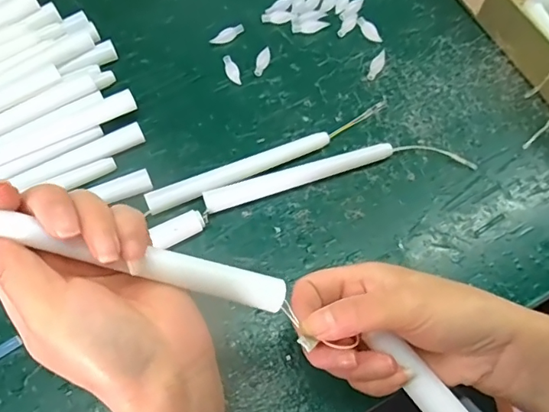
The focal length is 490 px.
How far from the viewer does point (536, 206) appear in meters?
0.393

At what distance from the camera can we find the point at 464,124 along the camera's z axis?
42.3 centimetres

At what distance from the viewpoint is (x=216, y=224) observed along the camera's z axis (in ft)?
1.222

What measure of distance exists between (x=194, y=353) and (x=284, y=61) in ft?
0.994

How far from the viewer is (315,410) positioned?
31.9 cm

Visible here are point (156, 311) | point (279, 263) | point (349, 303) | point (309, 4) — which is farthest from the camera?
point (309, 4)

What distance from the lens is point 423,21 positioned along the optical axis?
47.0cm

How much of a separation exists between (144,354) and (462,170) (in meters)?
0.301

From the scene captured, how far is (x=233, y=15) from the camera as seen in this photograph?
0.465 m

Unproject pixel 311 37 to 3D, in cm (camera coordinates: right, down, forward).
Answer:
(3.2, -15.0, 45.8)

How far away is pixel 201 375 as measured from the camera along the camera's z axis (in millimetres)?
216

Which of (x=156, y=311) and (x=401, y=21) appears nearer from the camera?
(x=156, y=311)

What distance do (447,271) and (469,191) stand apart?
0.069m

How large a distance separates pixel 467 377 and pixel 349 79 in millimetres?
265

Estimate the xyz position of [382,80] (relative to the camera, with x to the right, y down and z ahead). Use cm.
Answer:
(9.1, -10.6, 43.8)

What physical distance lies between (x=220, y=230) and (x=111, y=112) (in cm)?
13.6

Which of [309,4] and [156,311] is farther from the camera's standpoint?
[309,4]

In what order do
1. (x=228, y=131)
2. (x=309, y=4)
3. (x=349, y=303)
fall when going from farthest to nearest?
1. (x=309, y=4)
2. (x=228, y=131)
3. (x=349, y=303)

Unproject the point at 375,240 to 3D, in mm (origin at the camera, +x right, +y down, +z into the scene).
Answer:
(74, 26, 374)

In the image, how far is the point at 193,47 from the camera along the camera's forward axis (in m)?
0.450

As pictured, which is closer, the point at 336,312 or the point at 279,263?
the point at 336,312

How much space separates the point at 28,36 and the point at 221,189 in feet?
0.703

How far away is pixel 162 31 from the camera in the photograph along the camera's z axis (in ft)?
1.498
